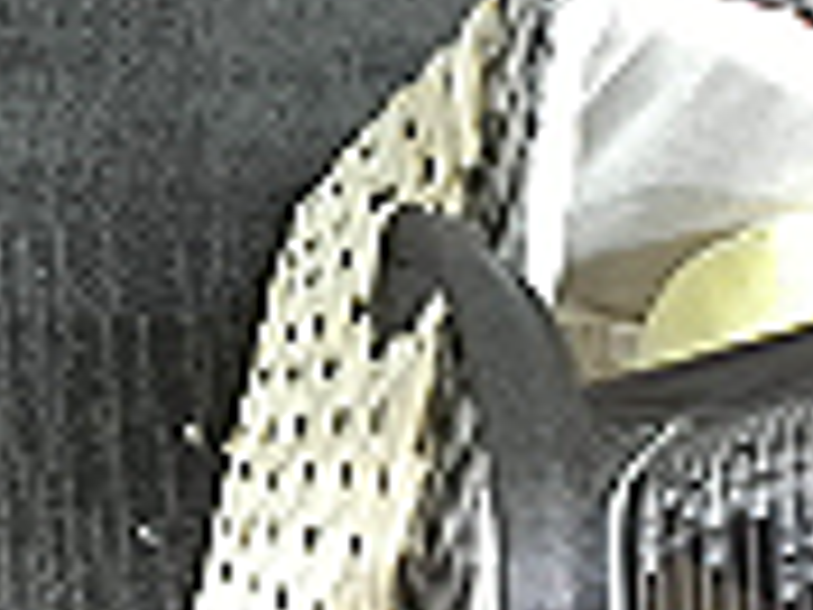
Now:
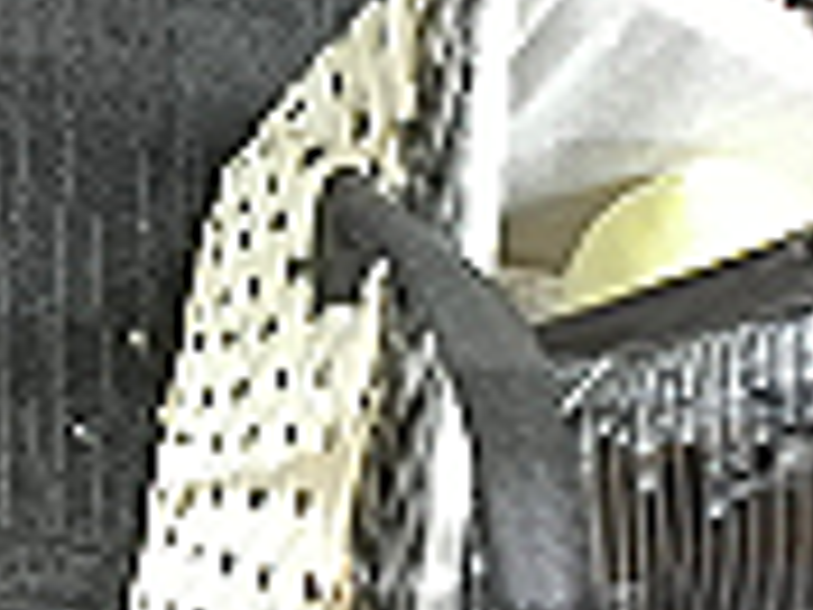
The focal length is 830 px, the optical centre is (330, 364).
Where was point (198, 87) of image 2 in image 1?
[228, 168]
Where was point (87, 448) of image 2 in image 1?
[152, 549]
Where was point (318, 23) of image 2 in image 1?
[346, 80]
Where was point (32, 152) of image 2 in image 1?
[73, 259]
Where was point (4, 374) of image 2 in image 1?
[66, 485]
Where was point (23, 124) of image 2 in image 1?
[61, 232]
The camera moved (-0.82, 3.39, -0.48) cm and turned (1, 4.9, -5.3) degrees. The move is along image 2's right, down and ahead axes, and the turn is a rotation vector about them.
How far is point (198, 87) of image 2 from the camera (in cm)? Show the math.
Match in image 1: (228, 168)
Lens distortion: small
Corrected for the turn = (228, 168) rotated by (-1, -4.9, 5.3) degrees = (174, 169)
Parallax in y = 169 − 87 = 82 px
Pixels from centre = 169 − 364 = -195 px
Depth = (focal length × move down − pixels from centre × move ahead) / parallax = (830 × 3.39 − (-195) × (-0.48)) / 82 = (2813.7 − 93.6) / 82 = 2720.1 / 82 = 33.2 cm
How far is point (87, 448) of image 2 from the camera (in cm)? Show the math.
Match in image 1: (152, 549)
Lens distortion: small
Corrected for the turn = (152, 549) rotated by (-1, -4.9, 5.3) degrees = (58, 548)
Parallax in y = 548 − 448 = 100 px
Pixels from centre = 548 − 364 = 184 px
Depth = (focal length × move down − pixels from centre × move ahead) / parallax = (830 × 3.39 − 184 × (-0.48)) / 100 = (2813.7 − (-88.32)) / 100 = 2902.02 / 100 = 29.0 cm
